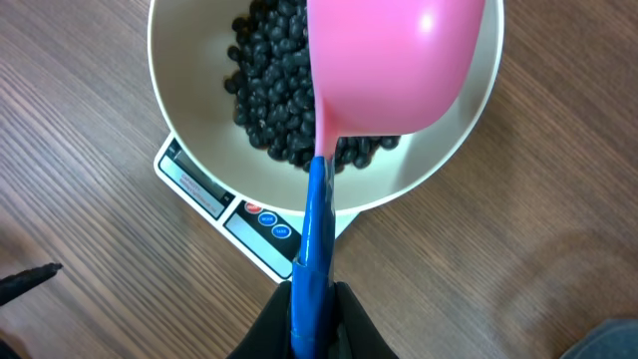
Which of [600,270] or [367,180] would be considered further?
[600,270]

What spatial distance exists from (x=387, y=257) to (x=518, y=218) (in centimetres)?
10.3

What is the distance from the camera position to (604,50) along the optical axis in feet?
0.729

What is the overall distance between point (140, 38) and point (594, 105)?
14.00 inches

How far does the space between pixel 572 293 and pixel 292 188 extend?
9.05 inches

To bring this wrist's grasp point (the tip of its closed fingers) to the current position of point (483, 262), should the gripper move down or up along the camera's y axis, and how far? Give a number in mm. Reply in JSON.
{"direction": "down", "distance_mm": 30}

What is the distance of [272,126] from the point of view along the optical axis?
20.7 centimetres

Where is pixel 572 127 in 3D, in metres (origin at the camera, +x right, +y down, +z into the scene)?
(0.185, -0.037, 0.230)

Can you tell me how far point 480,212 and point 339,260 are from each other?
4.58 inches

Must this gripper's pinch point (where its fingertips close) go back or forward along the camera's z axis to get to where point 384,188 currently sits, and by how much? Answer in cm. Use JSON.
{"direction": "forward", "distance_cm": 6.7}

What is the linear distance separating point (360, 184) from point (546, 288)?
0.599 feet

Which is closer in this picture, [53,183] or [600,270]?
[600,270]

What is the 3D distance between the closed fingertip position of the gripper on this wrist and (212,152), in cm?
11.3

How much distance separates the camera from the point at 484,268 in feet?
0.819

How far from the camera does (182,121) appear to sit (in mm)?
172

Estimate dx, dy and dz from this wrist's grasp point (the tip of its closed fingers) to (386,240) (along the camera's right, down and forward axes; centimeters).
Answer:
(5.7, 1.5, 16.4)

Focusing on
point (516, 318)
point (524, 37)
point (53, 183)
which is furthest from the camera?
point (53, 183)

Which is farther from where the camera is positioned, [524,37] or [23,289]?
[524,37]

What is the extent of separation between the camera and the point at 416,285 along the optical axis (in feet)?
0.849

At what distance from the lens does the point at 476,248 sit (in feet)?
0.816

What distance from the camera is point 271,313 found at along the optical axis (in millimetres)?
72

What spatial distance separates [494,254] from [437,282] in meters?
0.049

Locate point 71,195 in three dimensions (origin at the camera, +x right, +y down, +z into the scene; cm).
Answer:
(-22.7, 1.6, 29.8)

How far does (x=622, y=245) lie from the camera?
0.233m

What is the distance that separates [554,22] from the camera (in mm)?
225

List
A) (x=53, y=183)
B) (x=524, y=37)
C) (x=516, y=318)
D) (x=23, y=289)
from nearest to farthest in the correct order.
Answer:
(x=23, y=289) < (x=524, y=37) < (x=516, y=318) < (x=53, y=183)

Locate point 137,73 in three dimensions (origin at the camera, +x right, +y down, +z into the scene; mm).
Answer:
(-153, -91, 275)
